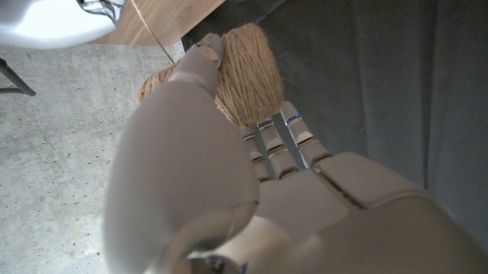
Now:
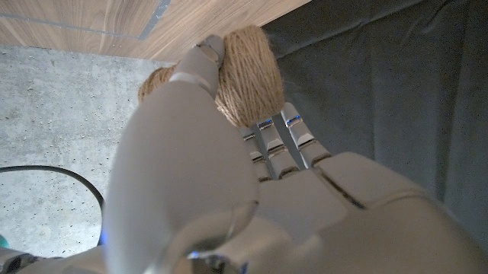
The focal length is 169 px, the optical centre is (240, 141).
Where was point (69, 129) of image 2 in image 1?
[58, 124]
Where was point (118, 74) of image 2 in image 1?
[100, 63]
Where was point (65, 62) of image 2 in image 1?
[42, 54]
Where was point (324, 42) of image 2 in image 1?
out of view
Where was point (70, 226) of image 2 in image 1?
[76, 219]
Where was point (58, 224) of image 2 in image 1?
[64, 218]
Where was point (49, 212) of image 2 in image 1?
[53, 208]
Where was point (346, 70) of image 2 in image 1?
[328, 17]
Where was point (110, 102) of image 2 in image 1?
[96, 93]
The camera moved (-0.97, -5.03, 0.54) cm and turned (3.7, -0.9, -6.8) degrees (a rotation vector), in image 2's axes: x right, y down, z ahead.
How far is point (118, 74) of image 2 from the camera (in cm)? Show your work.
Match in image 1: (100, 63)
Lens distortion: small, but non-square pixels can throw off triangulation
Estimated depth ≈ 68.1 cm
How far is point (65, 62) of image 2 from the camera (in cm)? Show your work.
Match in image 1: (42, 54)
Lens distortion: small, but non-square pixels can throw off triangulation
Estimated depth ≈ 57.7 cm
